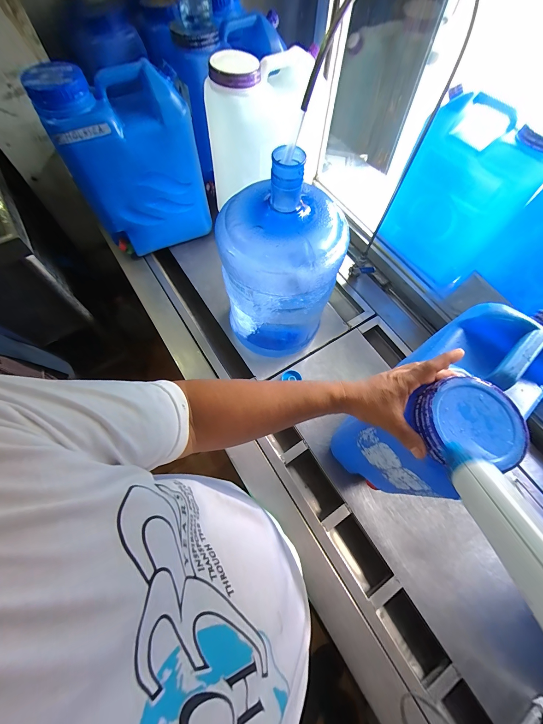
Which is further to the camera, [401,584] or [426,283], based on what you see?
[426,283]

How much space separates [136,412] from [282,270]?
345 millimetres

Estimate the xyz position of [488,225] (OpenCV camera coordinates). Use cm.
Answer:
(54.8, -34.4, 71.9)

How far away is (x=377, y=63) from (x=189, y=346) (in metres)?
1.035

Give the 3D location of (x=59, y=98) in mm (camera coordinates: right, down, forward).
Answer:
(-433, -538, 584)

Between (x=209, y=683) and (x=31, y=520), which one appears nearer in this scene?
(x=31, y=520)

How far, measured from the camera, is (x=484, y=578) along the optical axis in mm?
609

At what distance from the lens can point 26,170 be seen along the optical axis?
39.09 inches

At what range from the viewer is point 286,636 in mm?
287

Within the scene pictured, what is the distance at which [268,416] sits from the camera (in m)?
0.367

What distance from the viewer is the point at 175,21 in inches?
26.79

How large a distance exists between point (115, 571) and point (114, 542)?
0.71 inches

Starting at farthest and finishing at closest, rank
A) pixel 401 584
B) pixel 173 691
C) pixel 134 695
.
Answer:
pixel 401 584 > pixel 173 691 > pixel 134 695

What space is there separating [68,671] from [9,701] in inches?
0.92

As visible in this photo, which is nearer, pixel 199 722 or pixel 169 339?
pixel 199 722

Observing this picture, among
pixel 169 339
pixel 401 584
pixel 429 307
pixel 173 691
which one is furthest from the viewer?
pixel 169 339

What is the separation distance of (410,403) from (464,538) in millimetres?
499

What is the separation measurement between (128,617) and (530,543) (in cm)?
27.9

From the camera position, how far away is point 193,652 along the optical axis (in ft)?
0.706

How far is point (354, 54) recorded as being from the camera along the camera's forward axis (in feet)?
2.487

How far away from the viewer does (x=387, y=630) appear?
581 millimetres

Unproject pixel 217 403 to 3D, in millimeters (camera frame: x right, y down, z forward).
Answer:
(-65, 50, 347)

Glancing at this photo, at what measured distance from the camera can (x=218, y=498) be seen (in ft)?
1.187
